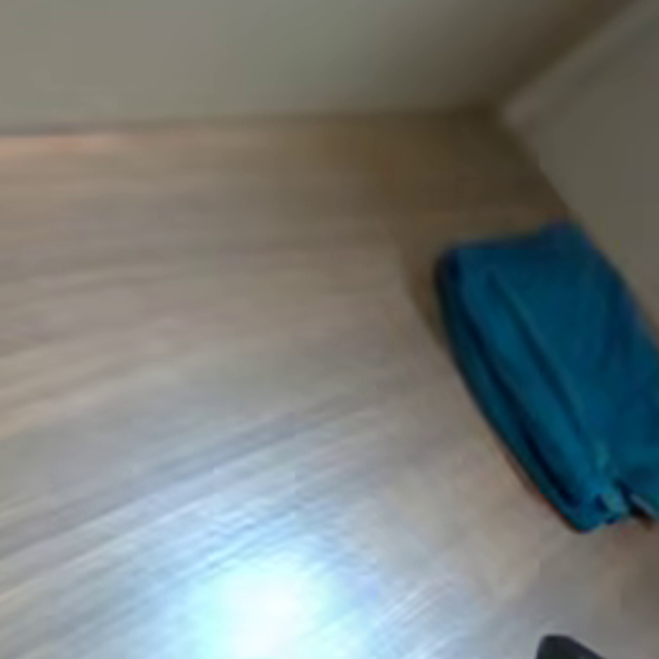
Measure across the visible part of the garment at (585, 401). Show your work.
True size ≈ 24.6 cm
Endpoints: (490, 242), (654, 517)
Size in pixels = sqrt((654 - 490)^2 + (517 - 242)^2) = 320 px
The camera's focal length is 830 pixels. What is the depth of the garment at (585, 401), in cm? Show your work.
Distance = focal length * true size / size in pixels = 830 * 24.6 / 320 = 63.8 cm
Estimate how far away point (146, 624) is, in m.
0.378
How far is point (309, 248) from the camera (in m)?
0.590
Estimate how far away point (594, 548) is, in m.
0.590
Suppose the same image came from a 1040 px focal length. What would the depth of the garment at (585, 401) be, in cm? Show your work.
Distance = focal length * true size / size in pixels = 1040 * 24.6 / 320 = 80.0 cm
